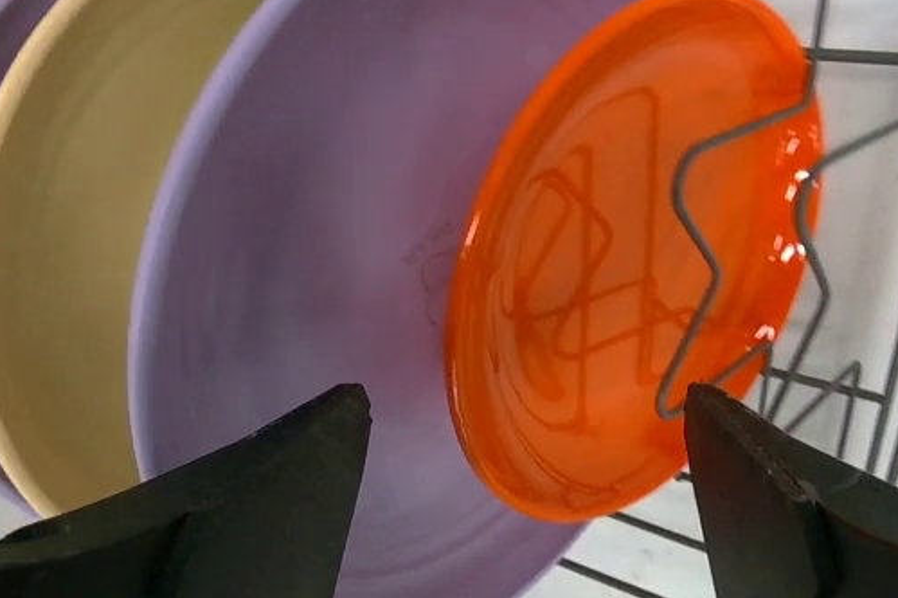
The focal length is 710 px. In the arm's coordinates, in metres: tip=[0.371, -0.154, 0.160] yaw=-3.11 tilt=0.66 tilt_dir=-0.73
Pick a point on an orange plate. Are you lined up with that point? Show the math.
Orange plate: at (582, 274)
Where the gripper would land if lowered straight down: (633, 295)
Offset right in the picture ~ -0.008 m
Offset up in the picture ~ 0.010 m
Picture right, in the arm's axes = (cos(yaw), sin(yaw)) = (cos(-3.11), sin(-3.11)) = (-1.000, -0.032)
Picture up, in the arm's axes = (-sin(yaw), cos(yaw)) = (0.032, -1.000)
Move = offset right * picture right + offset up * picture up = -0.008 * (-1.000, -0.032) + 0.010 * (0.032, -1.000) = (0.008, -0.010) m
Target = tip + move = (0.371, -0.154) + (0.008, -0.010) = (0.379, -0.164) m
Length of the move = sqrt(0.008**2 + (-0.010)**2) = 0.013 m
Lined up (within 0.02 m)? 0.013 < 0.02, so yes
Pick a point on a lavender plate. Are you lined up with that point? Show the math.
Lavender plate: at (9, 11)
Where the gripper would land if lowered straight down: (633, 295)
Offset right in the picture ~ -0.103 m
Offset up in the picture ~ 0.075 m
Picture right, in the arm's axes = (cos(yaw), sin(yaw)) = (cos(-3.11), sin(-3.11)) = (-1.000, -0.032)
Picture up, in the arm's axes = (-sin(yaw), cos(yaw)) = (0.032, -1.000)
Move = offset right * picture right + offset up * picture up = -0.103 * (-1.000, -0.032) + 0.075 * (0.032, -1.000) = (0.105, -0.072) m
Target = tip + move = (0.371, -0.154) + (0.105, -0.072) = (0.476, -0.226) m
Length of the move = sqrt(0.105**2 + (-0.072)**2) = 0.127 m
Lined up (within 0.02 m)? 0.127 >= 0.02, so no
